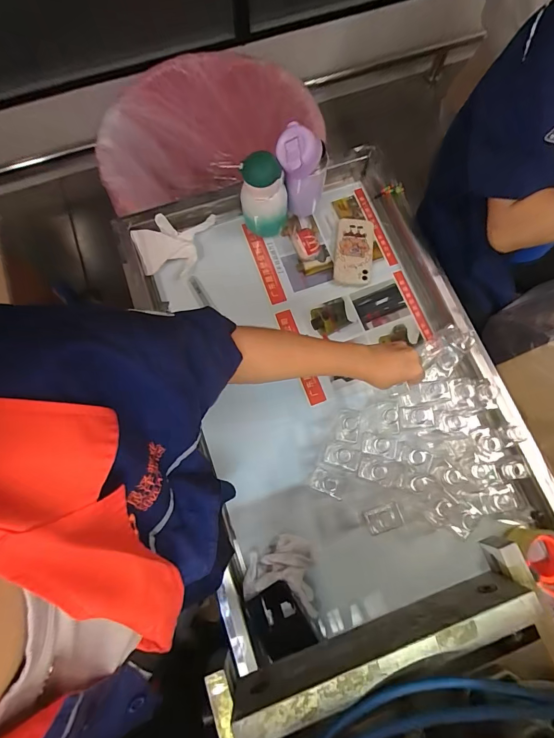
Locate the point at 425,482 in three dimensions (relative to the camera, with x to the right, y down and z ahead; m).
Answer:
(0.237, 0.182, 0.587)

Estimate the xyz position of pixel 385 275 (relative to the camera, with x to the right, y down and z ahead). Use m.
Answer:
(0.229, -0.197, 0.777)

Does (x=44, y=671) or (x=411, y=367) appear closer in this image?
(x=44, y=671)

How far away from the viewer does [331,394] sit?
0.720 meters

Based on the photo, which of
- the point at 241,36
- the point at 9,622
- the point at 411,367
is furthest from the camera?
the point at 241,36

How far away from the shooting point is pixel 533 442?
62.1 cm

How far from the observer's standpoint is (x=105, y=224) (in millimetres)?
1633

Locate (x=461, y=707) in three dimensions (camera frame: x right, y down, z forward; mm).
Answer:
(143, 263, 285)

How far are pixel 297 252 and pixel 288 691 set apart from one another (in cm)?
69.9

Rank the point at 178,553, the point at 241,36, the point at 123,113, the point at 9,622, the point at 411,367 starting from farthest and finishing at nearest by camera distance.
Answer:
the point at 241,36, the point at 123,113, the point at 411,367, the point at 178,553, the point at 9,622

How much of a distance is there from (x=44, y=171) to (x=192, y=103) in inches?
28.07

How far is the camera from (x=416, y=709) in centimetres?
29.3

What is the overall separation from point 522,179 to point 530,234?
110mm

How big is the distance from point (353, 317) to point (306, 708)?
0.606 m

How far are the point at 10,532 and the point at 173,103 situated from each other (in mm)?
1359

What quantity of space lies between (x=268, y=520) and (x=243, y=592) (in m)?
0.118

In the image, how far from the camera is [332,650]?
0.358 metres

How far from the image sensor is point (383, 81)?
1771 mm

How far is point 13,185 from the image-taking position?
1.530 meters

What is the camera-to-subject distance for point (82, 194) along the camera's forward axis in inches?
61.41

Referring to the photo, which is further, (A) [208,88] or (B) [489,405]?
(A) [208,88]

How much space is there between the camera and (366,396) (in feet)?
2.323
